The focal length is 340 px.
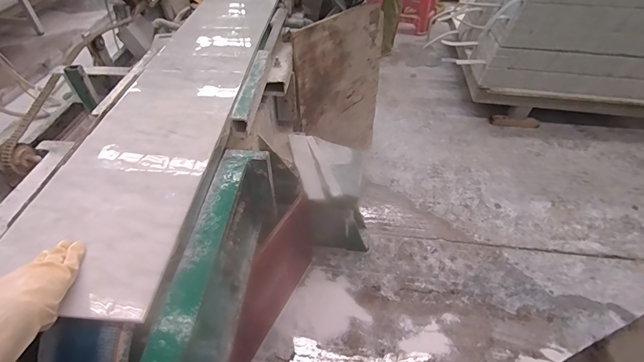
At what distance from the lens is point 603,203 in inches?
61.83

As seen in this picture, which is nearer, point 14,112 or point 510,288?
point 510,288

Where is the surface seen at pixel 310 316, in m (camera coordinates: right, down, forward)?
(-0.044, 0.500, 1.226)

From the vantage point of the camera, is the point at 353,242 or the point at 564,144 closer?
the point at 353,242

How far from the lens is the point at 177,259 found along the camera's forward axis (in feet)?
1.838

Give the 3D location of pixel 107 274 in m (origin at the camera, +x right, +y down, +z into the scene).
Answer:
(-0.341, 0.149, 0.512)

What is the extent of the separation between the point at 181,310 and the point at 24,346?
0.189m

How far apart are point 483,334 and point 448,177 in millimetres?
761

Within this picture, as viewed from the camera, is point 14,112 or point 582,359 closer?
point 582,359

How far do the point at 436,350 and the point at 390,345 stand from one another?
15.5 cm

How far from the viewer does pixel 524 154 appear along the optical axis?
1.803 metres

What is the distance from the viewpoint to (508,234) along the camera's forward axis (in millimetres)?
1475

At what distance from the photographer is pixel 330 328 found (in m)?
1.199

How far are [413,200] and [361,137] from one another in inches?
17.09

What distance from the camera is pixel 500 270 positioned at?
4.443 ft

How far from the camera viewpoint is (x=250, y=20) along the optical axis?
1447 mm

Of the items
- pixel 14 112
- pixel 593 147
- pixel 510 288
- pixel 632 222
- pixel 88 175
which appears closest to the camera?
pixel 88 175

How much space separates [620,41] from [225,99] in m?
1.807

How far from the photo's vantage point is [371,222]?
1508mm

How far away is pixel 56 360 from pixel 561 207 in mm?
1824

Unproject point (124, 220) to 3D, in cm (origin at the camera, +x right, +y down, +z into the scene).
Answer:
(-35.6, 7.1, 58.2)

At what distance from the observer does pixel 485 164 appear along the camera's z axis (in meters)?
1.780

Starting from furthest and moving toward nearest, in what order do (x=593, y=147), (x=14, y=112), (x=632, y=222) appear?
(x=14, y=112) → (x=593, y=147) → (x=632, y=222)
